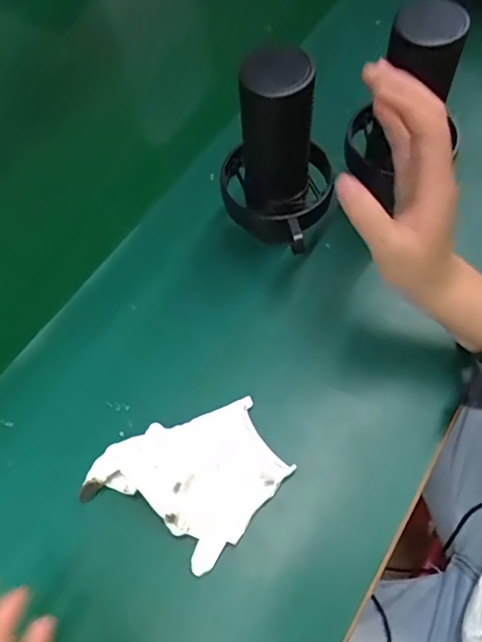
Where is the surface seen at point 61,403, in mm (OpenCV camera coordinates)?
(-164, 75, 471)

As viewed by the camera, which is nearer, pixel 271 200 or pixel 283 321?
pixel 271 200

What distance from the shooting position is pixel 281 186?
435mm

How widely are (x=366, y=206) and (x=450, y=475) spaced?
32.5 cm

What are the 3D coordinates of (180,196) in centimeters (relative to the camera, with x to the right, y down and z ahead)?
(-5.8, -11.9, 49.6)

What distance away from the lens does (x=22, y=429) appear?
0.465m

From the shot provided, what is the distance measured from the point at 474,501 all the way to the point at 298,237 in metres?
0.319

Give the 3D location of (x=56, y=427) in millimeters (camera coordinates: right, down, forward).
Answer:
(-170, 98, 474)

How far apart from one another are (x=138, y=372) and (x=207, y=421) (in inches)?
4.15

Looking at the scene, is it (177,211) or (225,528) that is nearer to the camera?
(225,528)

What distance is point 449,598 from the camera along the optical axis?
0.456m

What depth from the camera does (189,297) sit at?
508 millimetres

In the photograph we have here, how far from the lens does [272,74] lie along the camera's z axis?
0.364 metres

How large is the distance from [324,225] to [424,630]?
37.1 cm

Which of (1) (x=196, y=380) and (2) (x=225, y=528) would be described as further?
(1) (x=196, y=380)

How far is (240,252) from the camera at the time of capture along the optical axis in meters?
0.511

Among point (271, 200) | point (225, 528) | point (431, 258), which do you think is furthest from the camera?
point (271, 200)

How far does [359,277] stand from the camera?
0.497 meters

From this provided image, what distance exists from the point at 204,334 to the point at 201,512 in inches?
7.24

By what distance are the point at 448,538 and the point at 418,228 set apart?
0.367m

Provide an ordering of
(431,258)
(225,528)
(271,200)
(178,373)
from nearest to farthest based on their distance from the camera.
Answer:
(431,258) → (225,528) → (271,200) → (178,373)

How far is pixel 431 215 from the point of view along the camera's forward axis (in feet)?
1.052

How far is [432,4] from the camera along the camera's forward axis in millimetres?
374
